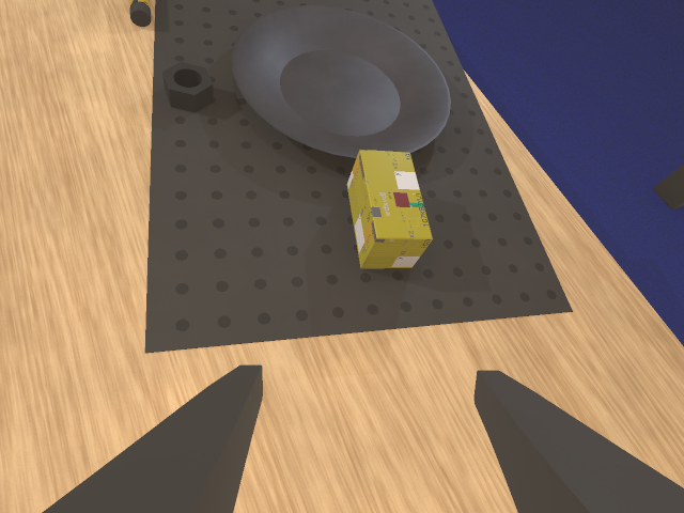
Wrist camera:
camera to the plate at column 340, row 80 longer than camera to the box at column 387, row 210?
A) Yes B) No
A
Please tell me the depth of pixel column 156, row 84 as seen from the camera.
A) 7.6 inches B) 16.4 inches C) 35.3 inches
B
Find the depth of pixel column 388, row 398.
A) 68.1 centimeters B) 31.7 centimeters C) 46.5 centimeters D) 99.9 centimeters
B
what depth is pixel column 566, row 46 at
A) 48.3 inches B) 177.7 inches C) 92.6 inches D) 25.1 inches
C
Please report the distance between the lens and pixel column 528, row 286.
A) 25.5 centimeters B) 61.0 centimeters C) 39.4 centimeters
C
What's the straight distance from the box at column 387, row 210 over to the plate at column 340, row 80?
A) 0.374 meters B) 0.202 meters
B
